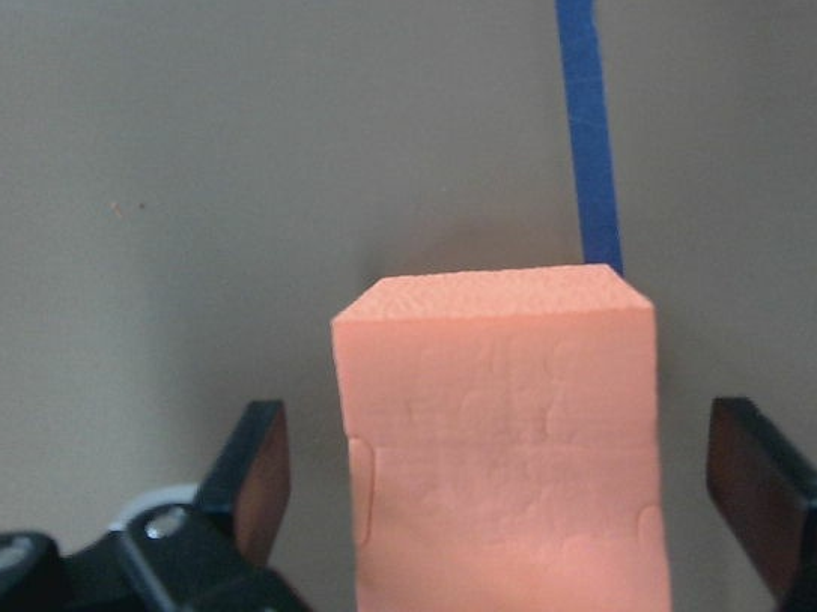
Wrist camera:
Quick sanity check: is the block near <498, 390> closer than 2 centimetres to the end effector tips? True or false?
false

